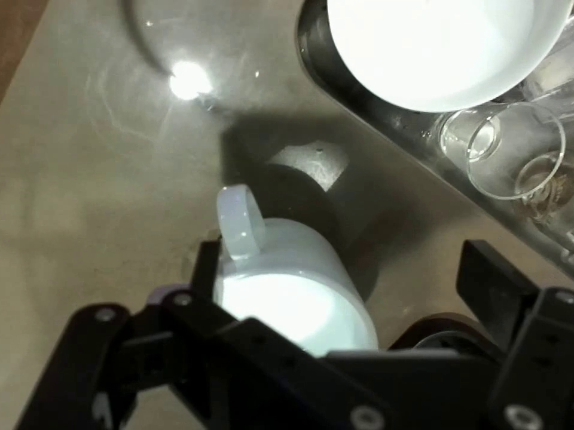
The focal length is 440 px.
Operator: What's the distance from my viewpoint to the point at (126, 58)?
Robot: 0.206 m
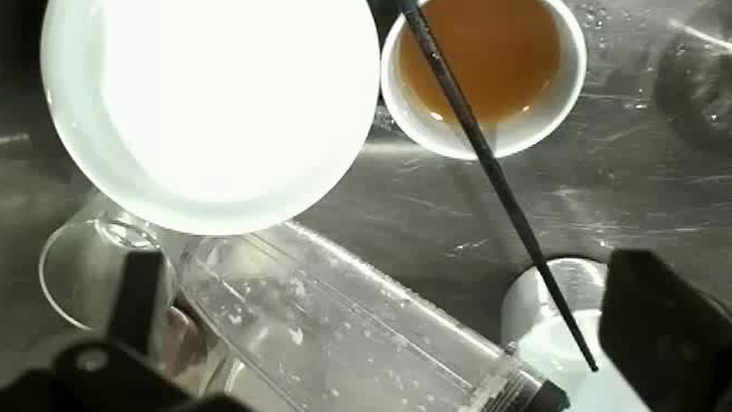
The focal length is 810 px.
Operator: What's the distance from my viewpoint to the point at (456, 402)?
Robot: 0.393 m
